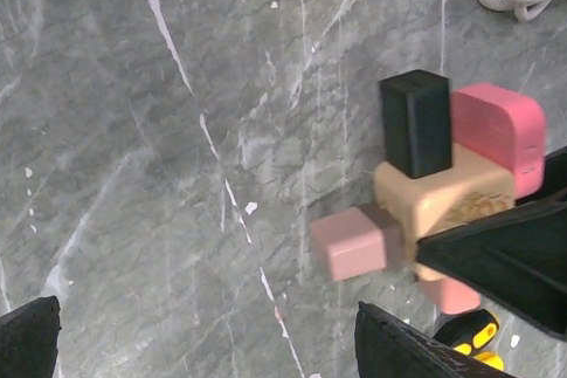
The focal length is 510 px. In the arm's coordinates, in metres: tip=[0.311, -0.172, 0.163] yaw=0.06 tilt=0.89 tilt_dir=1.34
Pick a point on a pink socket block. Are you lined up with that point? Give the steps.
Pink socket block: at (498, 118)
Spot straight below the gripper: (131, 268)
Error right in the picture ≈ 0.172 m
Error up in the picture ≈ 0.081 m
Picture right, in the arm's axes = (cos(yaw), sin(yaw)) = (cos(0.06), sin(0.06)) = (0.998, 0.060)
Picture up, in the arm's axes = (-sin(yaw), cos(yaw)) = (-0.060, 0.998)
Move = error right × picture right + error up × picture up = 0.172 × (0.998, 0.060) + 0.081 × (-0.060, 0.998) = (0.167, 0.091) m
New position = tip + move = (0.311, -0.172) + (0.167, 0.091) = (0.478, -0.081) m
Distance to move = √(0.167² + 0.091²) = 0.190 m
Lined up (within 0.02 m)? 0.190 ≥ 0.02, so no
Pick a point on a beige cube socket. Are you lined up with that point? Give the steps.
Beige cube socket: at (443, 200)
Spot straight below the gripper: (131, 268)
Error right in the picture ≈ 0.148 m
Error up in the picture ≈ 0.039 m
Picture right, in the arm's axes = (cos(yaw), sin(yaw)) = (cos(0.06), sin(0.06)) = (0.998, 0.060)
Picture up, in the arm's axes = (-sin(yaw), cos(yaw)) = (-0.060, 0.998)
Move = error right × picture right + error up × picture up = 0.148 × (0.998, 0.060) + 0.039 × (-0.060, 0.998) = (0.145, 0.048) m
New position = tip + move = (0.311, -0.172) + (0.145, 0.048) = (0.456, -0.124) m
Distance to move = √(0.145² + 0.048²) = 0.153 m
Lined up (within 0.02 m)? 0.153 ≥ 0.02, so no
